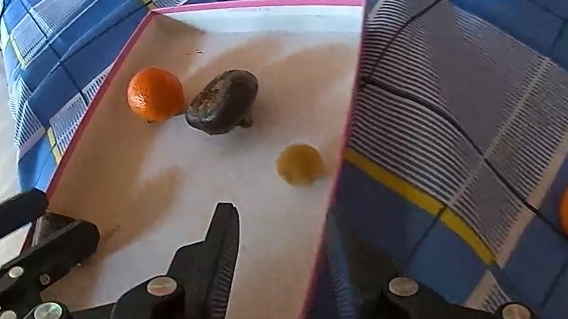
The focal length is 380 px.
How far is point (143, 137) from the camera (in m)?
0.27
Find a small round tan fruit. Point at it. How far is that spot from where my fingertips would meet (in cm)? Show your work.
Where the fingertips would meet: pixel (284, 216), depth ≈ 12.9 cm
Small round tan fruit: pixel (297, 165), depth ≈ 20.5 cm
Forward = object depth - fingertip depth = 20.5 - 12.9 = 7.6 cm
Right of the fingertips ≈ 0.8 cm
Down from the fingertips ≈ -0.8 cm
Total distance = sqrt(forward^2 + right^2 + down^2) = sqrt(7.6^2 + 0.8^2 + (-0.8)^2) = 7.7 cm
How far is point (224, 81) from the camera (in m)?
0.23
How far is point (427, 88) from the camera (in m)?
0.21
